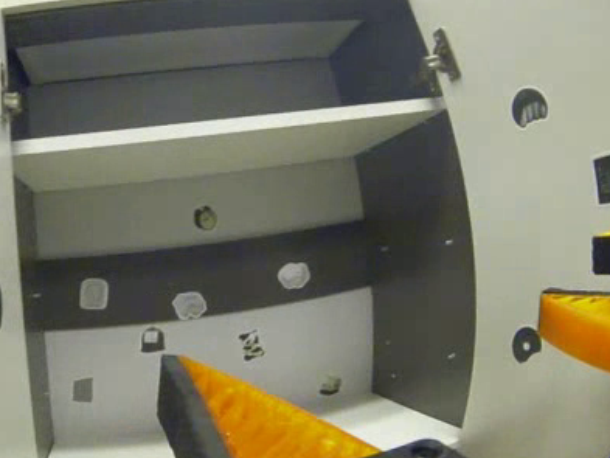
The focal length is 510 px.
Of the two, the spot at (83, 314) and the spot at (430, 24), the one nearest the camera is the spot at (430, 24).
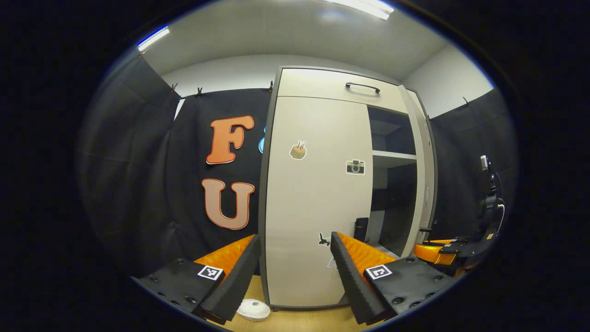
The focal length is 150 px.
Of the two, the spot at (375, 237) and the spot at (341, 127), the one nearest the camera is the spot at (341, 127).
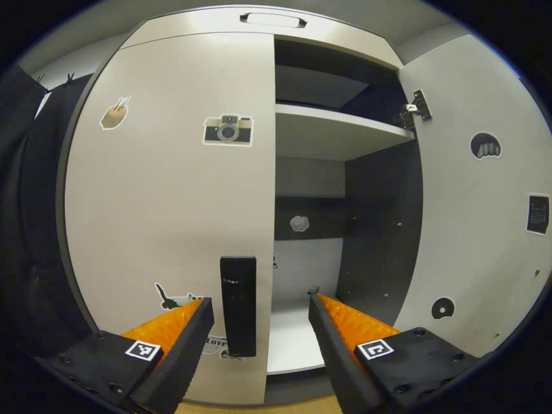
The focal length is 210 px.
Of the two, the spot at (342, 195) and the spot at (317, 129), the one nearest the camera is the spot at (317, 129).
